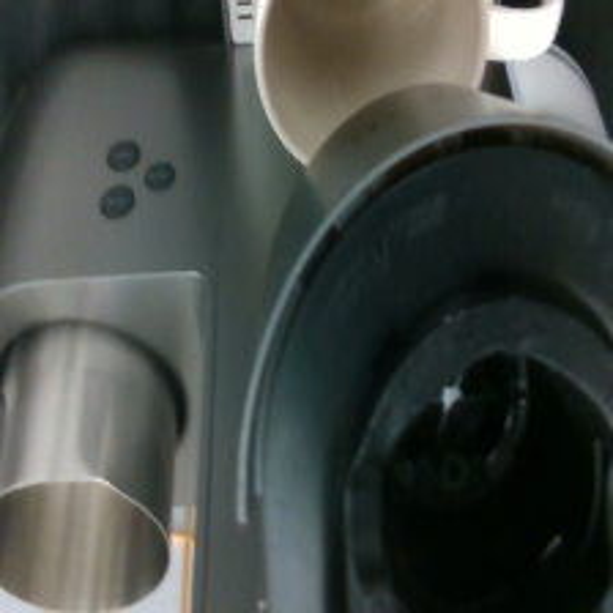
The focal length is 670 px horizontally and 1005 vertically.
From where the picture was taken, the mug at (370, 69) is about 33.7 cm away.
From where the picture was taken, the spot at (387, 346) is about 13.4 cm away.
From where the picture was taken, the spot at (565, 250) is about 13.2 cm away.
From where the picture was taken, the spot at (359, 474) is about 13.4 cm away.
